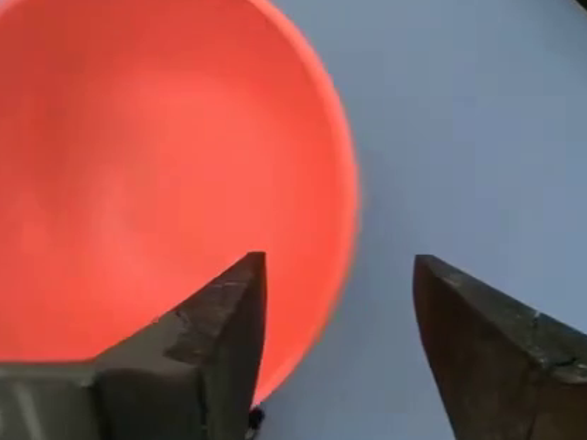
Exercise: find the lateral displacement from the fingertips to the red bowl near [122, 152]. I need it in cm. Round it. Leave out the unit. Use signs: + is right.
-9

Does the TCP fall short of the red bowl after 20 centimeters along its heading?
no

